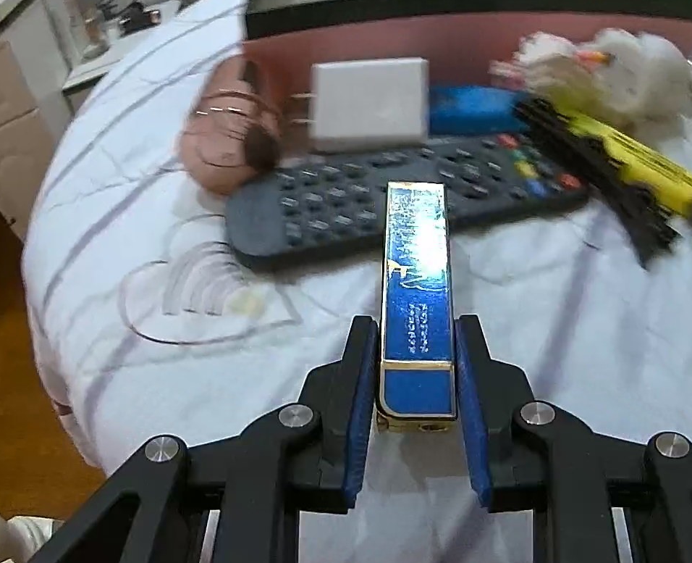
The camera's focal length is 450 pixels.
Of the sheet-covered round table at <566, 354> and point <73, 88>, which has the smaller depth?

the sheet-covered round table at <566, 354>

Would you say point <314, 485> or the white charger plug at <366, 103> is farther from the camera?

the white charger plug at <366, 103>

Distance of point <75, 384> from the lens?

0.147 m

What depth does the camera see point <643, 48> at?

0.160 m

